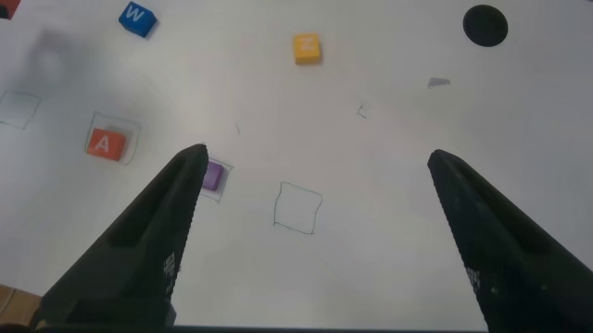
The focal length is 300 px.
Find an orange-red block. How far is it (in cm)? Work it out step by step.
Location: (107, 141)
Edge pixels: (90, 140), (122, 148)
Span in pixels = √((122 − 90)² + (148 − 140)²) = 33 px
True span ≈ 3.5 cm
Distance = focal length × true span / span in pixels = 300 × 3.5 / 33 = 31.8 cm
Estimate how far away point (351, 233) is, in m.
0.34
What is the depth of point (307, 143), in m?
0.35
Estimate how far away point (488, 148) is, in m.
0.36
